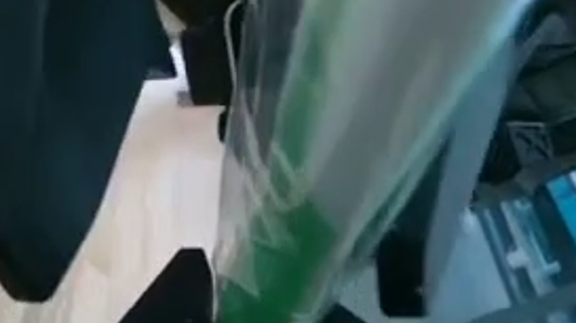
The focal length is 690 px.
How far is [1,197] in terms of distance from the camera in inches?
2.47

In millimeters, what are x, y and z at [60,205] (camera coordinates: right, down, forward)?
(-24, 5, 70)

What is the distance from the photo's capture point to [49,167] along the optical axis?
0.07 metres

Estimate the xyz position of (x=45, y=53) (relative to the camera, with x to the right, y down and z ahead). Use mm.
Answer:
(-26, -12, 70)

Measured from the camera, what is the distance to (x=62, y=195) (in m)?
0.07

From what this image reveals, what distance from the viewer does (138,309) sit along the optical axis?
0.08 meters

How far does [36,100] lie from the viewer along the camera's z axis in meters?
0.07

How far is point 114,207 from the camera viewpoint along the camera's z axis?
13.84 inches

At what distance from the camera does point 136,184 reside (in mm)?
380

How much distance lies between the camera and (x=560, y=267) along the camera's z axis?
11.324ft

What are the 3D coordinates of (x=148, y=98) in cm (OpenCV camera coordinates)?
(-9.1, -4.1, 43.9)

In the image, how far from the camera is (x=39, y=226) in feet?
0.21
